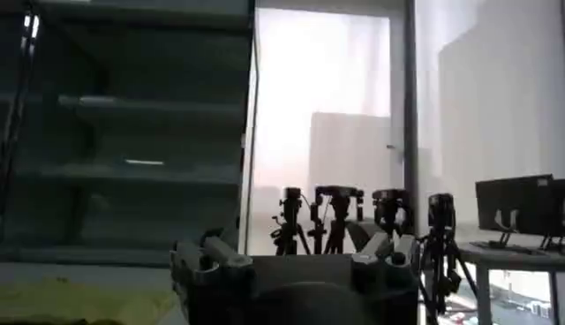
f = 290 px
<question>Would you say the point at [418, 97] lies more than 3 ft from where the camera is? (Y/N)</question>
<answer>Y.</answer>
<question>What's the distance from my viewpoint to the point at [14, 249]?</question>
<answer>4.0 ft.</answer>
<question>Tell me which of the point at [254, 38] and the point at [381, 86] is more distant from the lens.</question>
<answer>The point at [381, 86].</answer>
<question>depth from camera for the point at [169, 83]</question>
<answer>5.9 ft.</answer>
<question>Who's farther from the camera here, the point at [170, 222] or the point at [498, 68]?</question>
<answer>The point at [498, 68].</answer>
